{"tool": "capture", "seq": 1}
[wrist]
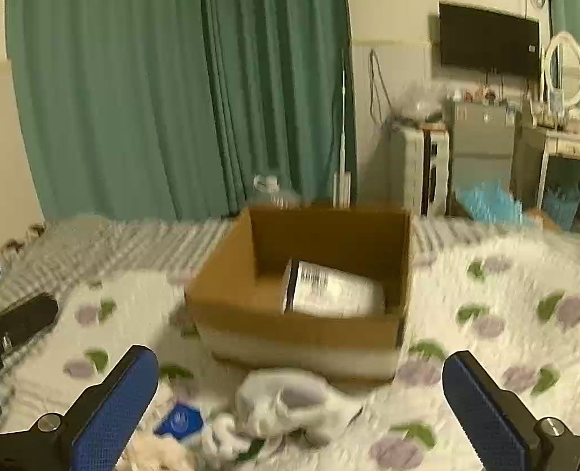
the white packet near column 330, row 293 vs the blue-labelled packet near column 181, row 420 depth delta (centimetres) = 7
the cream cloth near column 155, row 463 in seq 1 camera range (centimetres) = 23
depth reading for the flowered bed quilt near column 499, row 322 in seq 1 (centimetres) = 37
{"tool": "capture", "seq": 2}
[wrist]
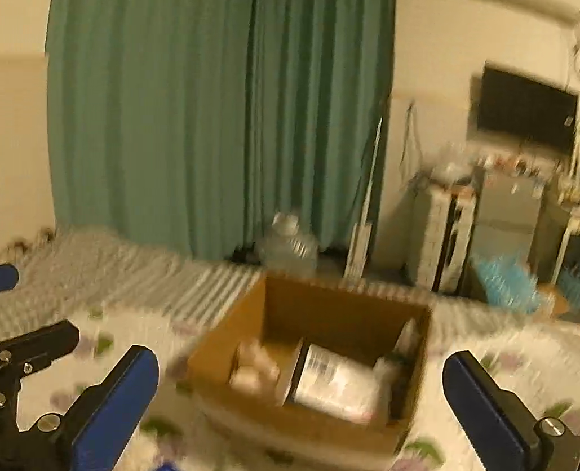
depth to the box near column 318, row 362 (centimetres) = 34
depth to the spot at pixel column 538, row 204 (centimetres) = 157
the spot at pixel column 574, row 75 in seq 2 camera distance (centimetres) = 153
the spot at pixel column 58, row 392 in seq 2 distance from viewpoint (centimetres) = 34
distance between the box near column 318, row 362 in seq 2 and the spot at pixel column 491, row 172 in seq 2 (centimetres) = 169
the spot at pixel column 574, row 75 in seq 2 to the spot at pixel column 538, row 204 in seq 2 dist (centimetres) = 103
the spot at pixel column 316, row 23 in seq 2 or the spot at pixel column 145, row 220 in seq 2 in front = spot at pixel column 145, row 220 in seq 2
